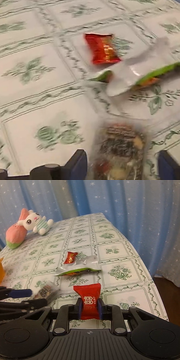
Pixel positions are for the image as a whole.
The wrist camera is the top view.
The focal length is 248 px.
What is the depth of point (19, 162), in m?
0.175
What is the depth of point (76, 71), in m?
0.250
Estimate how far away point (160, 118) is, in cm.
22.0
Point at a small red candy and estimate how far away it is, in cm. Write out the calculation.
Location: (102, 48)
Edges: (90, 51), (114, 44)
Span in the image = √((114 - 90)² + (51 - 44)²) = 25 px
True span ≈ 2.8 cm
Depth = focal length · true span / span in the image = 248 · 2.8 / 25 = 27.8 cm
